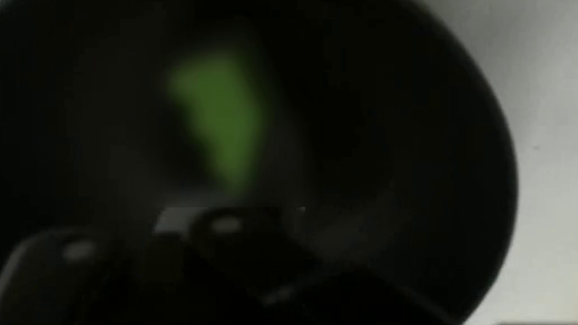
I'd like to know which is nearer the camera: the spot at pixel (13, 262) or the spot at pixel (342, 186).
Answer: The closer one is the spot at pixel (13, 262).
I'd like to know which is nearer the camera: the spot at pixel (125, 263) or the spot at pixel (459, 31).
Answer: The closer one is the spot at pixel (125, 263).
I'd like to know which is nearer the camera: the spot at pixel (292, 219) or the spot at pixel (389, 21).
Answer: The closer one is the spot at pixel (389, 21).
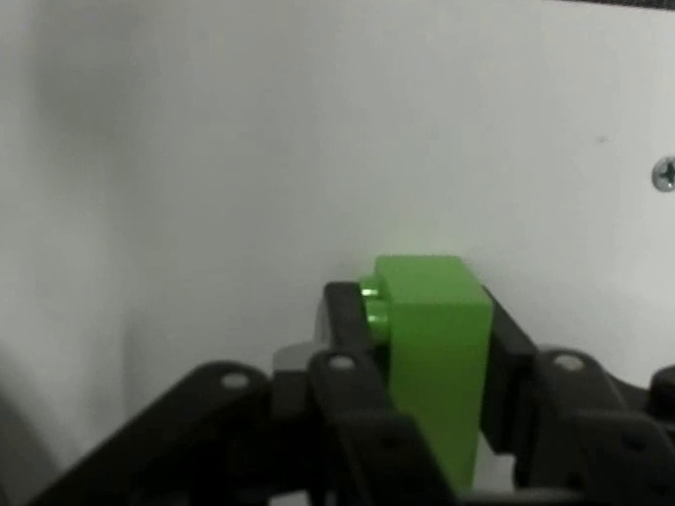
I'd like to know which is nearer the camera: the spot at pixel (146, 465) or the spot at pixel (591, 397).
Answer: The closer one is the spot at pixel (146, 465).
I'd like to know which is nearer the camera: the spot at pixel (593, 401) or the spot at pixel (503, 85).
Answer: The closer one is the spot at pixel (593, 401).
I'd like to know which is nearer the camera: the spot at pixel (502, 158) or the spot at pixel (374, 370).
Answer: The closer one is the spot at pixel (374, 370).
